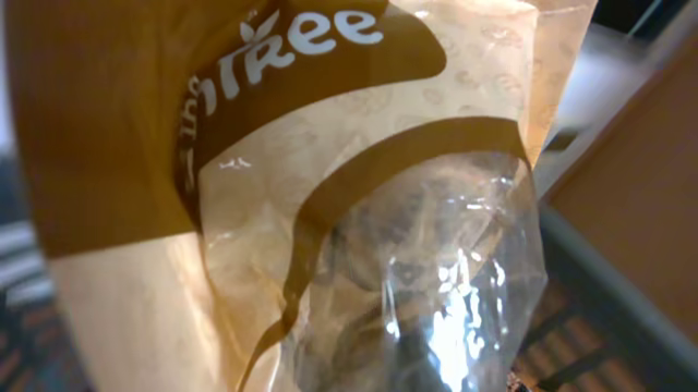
Say which is more distant from the camera: point (50, 353) or point (610, 70).
a. point (50, 353)
b. point (610, 70)
b
What's the 3D distance point (19, 319) to point (614, 260)?
a. 93.9 centimetres
b. 45.0 centimetres
a
Let me know the depth of point (614, 260).
a. 74.9 centimetres
b. 120.1 centimetres
c. 309.0 centimetres
d. 192.7 centimetres
a
Which one is more distant from the lens: point (658, 259) or point (19, 319)?
a. point (19, 319)
b. point (658, 259)
b
